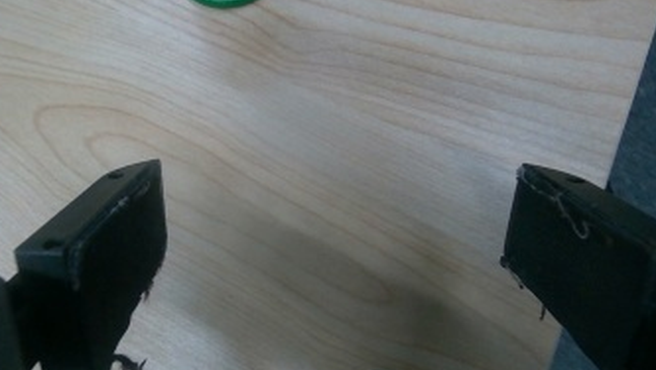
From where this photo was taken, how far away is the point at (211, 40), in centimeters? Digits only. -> 13.7
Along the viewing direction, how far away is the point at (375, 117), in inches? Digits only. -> 5.2
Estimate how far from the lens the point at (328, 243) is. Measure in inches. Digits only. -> 4.9
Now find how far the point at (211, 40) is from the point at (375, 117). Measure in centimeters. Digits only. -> 6.0
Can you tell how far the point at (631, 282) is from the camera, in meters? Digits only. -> 0.068
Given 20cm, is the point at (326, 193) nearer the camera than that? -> Yes.
